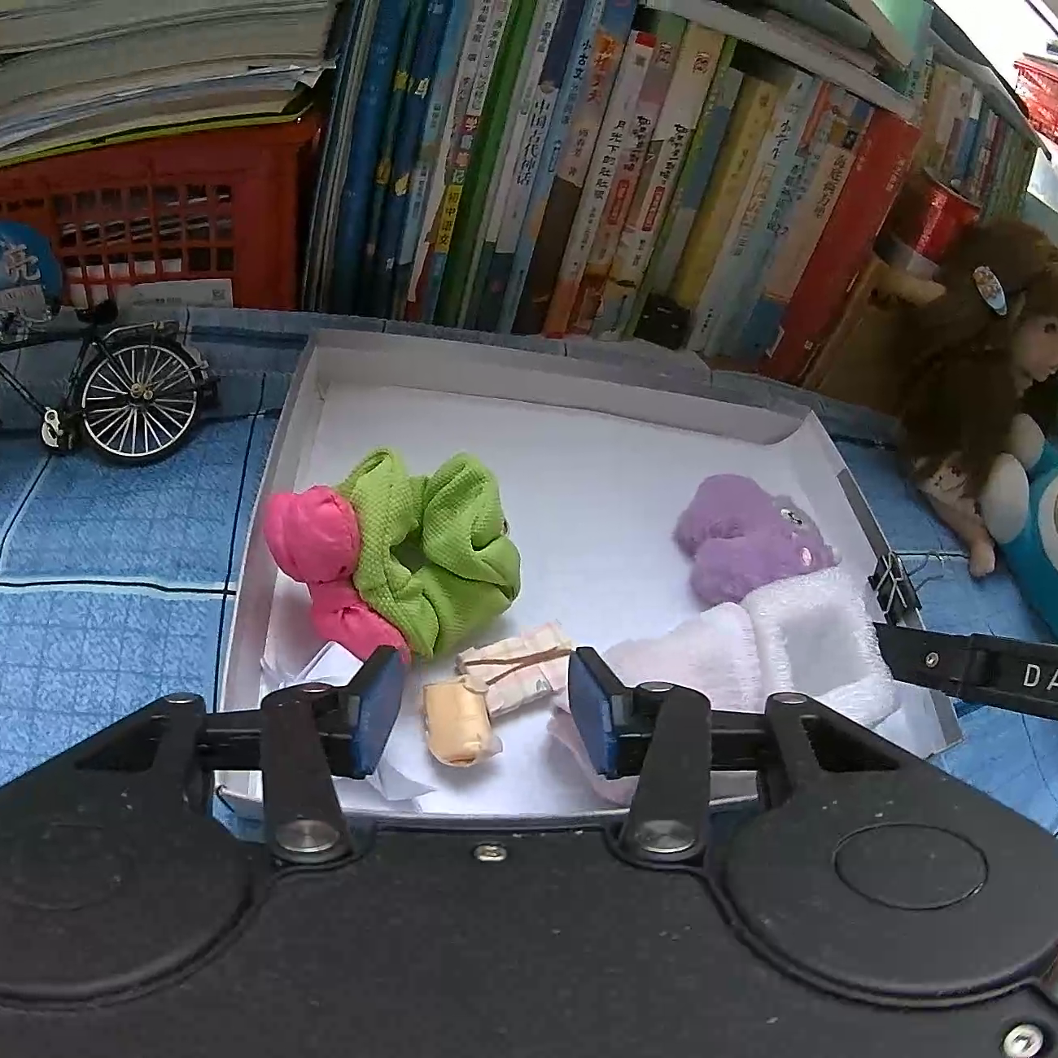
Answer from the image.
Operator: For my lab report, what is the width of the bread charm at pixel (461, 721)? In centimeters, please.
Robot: 2.2 cm
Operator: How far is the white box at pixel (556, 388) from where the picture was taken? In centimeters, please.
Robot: 32.7 cm
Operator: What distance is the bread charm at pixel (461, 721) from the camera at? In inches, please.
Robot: 7.7 in
